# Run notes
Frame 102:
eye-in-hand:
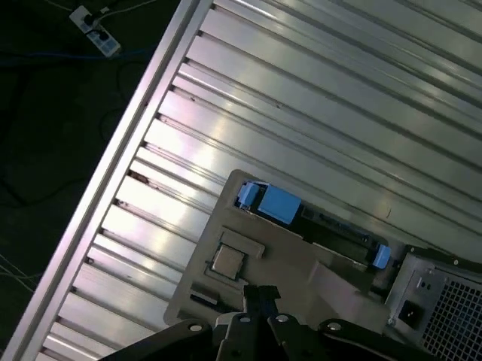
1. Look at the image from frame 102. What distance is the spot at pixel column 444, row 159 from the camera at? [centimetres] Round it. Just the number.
38
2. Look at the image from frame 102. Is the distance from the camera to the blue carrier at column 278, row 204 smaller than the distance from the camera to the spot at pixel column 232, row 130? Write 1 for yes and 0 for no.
1
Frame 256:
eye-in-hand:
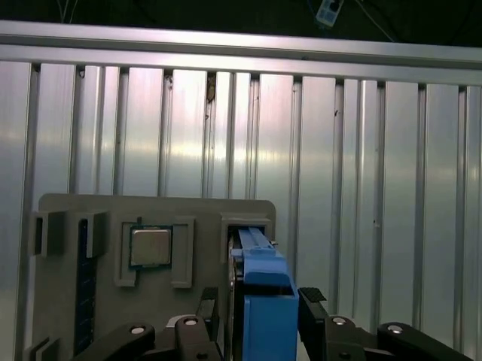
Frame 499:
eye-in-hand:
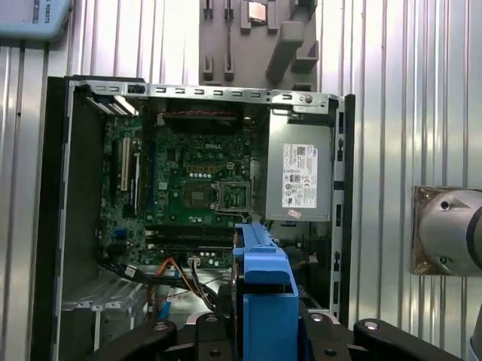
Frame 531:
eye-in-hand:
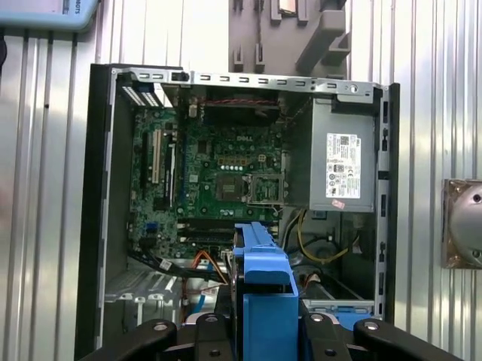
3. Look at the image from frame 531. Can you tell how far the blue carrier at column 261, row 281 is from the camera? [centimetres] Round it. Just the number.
12
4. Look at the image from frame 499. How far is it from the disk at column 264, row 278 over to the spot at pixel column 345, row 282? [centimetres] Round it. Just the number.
27
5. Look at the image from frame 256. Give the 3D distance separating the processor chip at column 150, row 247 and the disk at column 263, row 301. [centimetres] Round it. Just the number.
16
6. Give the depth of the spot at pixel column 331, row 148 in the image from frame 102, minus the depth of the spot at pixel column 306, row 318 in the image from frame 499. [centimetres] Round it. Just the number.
27
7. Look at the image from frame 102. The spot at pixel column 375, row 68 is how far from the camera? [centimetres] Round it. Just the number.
39
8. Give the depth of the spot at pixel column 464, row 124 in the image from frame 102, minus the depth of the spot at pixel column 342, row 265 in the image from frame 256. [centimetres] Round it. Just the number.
11
